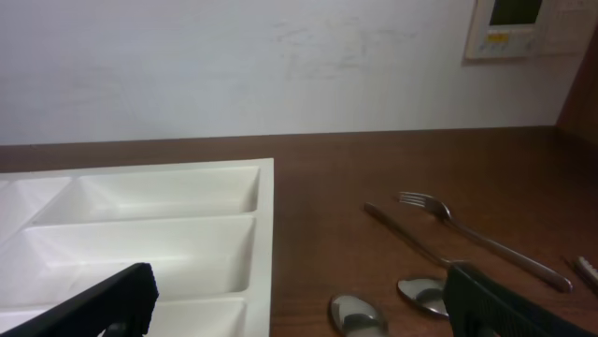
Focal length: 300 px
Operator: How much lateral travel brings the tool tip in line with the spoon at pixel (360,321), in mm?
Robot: 55 mm to the right
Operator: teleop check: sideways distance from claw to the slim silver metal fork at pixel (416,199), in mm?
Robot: 161 mm to the right
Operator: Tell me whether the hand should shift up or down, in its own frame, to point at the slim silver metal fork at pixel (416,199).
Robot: down
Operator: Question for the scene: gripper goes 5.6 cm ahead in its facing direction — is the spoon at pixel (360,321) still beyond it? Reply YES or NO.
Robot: YES
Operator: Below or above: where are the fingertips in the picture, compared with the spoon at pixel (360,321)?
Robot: above
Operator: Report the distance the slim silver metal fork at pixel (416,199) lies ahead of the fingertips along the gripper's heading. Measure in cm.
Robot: 28.6 cm
